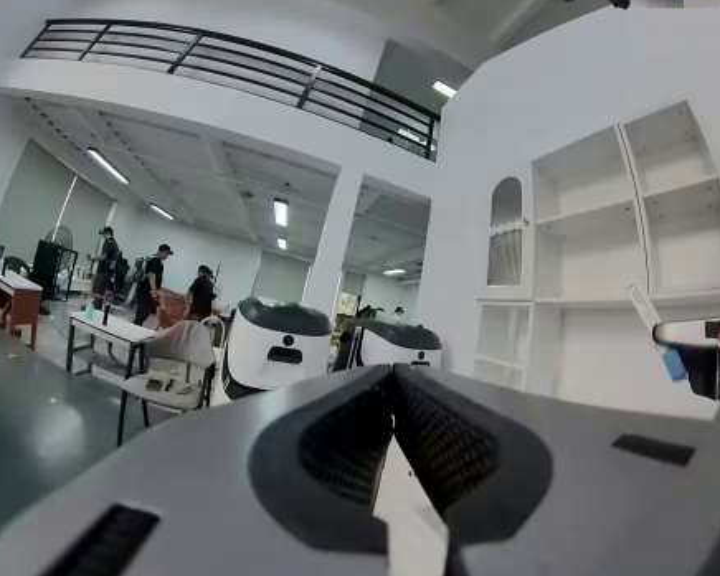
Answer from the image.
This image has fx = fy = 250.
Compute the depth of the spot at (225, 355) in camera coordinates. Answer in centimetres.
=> Its depth is about 124.3 centimetres.
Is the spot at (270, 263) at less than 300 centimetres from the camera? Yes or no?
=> No.
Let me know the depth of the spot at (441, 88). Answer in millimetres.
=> Around 3296 millimetres.
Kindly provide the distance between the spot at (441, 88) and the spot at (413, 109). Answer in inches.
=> ~67.7 inches
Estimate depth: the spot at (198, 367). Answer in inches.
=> Looks like 58.0 inches.
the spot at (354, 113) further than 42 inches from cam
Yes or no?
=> Yes.
